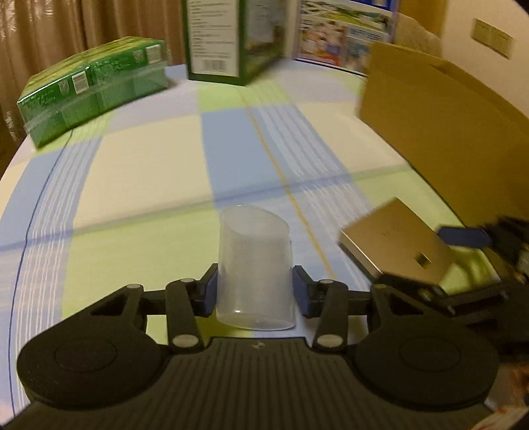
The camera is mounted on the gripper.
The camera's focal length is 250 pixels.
Prompt: Which would a tape measure from the camera show a bigger reading for, the translucent cup or the green tissue pack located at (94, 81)?
Response: the green tissue pack

Prompt: Taking horizontal pixel position as a number rising toward the right, does the translucent cup score lower than the green tissue pack?
Response: no

Prompt: To approach the green tissue pack from the side facing the translucent cup, do I come in from the left or right, in the camera view?
Response: right

Prompt: If I tell someone to run a cable straight from the camera to one object, which needs more cable, the translucent cup or the green tissue pack?
Response: the green tissue pack

Prompt: If a waterline drawn on the image rose steadily from its bottom edge, which of the green tissue pack or the translucent cup would it reach first?
Response: the translucent cup

